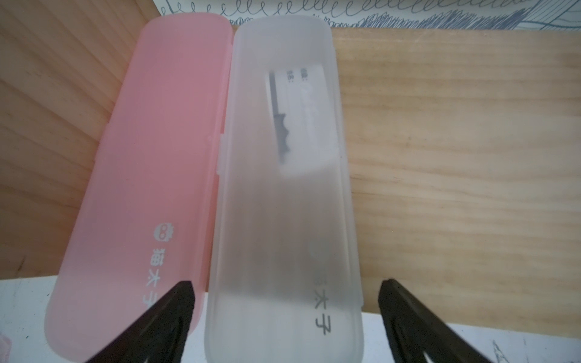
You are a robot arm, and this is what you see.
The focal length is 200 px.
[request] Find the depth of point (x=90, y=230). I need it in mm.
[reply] 111 millimetres.
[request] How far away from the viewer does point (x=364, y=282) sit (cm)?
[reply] 11.3 centimetres.
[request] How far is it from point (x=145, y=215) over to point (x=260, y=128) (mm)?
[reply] 78 millimetres.
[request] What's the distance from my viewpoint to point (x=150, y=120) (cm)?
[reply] 13.2 centimetres.
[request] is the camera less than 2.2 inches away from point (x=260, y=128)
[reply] No.
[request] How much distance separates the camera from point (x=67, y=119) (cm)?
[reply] 11.4 centimetres.
